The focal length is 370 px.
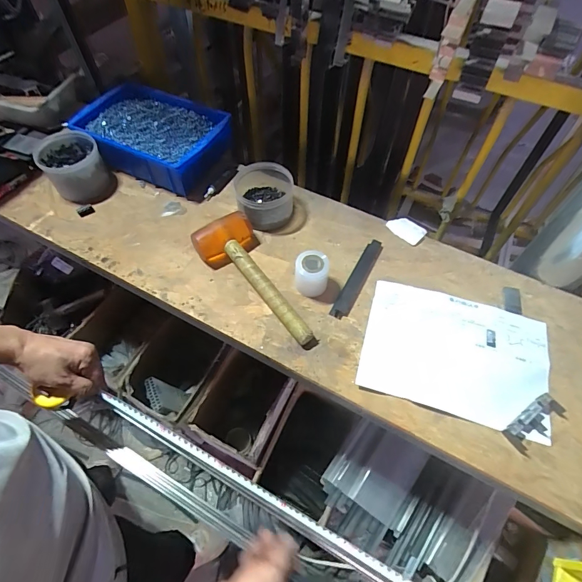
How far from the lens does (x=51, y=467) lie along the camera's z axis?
0.384 metres

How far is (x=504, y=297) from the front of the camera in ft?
2.194

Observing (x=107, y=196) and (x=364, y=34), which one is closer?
(x=364, y=34)

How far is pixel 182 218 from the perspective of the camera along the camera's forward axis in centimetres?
77.3

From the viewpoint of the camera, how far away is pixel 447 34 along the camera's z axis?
0.585m

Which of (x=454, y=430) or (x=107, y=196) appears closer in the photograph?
(x=454, y=430)

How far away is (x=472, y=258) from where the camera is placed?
28.29 inches

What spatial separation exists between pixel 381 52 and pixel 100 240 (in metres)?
0.654

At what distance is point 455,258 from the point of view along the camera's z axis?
2.359 ft

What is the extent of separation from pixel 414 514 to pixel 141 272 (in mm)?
794

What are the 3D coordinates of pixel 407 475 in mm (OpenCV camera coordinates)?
(271, 432, 865)

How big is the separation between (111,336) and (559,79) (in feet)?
4.537

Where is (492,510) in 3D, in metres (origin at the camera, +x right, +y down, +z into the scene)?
(0.454, 0.495, 0.836)

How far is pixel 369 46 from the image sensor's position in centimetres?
68.9

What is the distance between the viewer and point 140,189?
83.0 cm

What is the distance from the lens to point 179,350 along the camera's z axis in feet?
4.356

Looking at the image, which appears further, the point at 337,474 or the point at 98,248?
the point at 337,474

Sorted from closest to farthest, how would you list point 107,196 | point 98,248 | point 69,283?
point 98,248 → point 107,196 → point 69,283

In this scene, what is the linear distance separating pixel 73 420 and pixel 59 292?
33.53 inches

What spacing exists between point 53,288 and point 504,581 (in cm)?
170.9

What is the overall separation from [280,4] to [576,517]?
1.004m

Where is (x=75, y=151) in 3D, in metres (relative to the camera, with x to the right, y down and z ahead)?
(-0.466, -0.301, 0.801)

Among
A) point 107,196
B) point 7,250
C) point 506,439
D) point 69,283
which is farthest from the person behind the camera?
point 7,250
